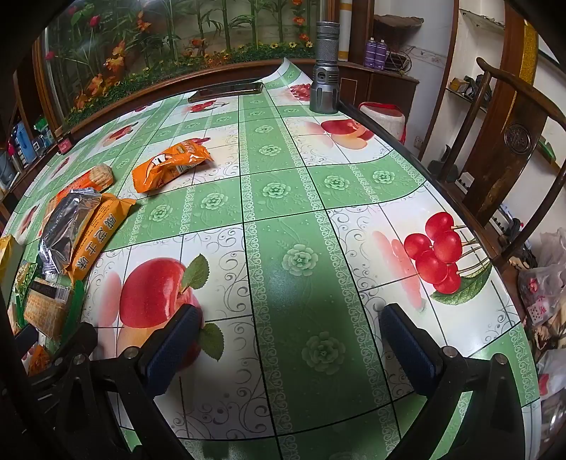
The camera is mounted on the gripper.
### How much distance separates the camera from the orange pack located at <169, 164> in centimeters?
16.8

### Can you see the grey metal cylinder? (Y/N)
Y

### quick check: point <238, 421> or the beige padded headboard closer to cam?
no beige padded headboard visible

